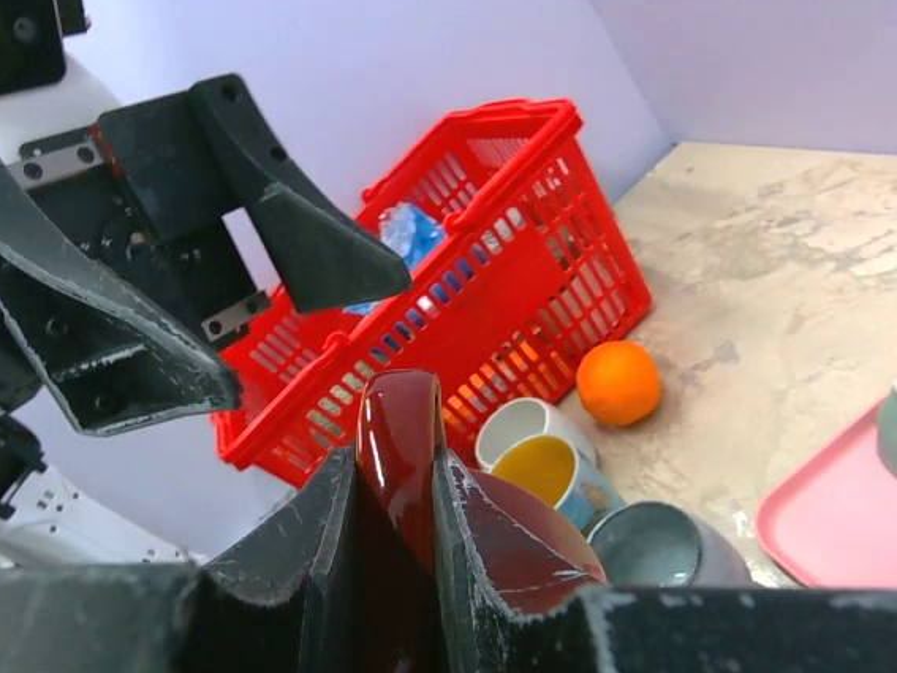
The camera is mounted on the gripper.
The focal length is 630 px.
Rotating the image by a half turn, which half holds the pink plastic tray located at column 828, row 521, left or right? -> Left
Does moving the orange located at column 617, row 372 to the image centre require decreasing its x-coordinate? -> Yes
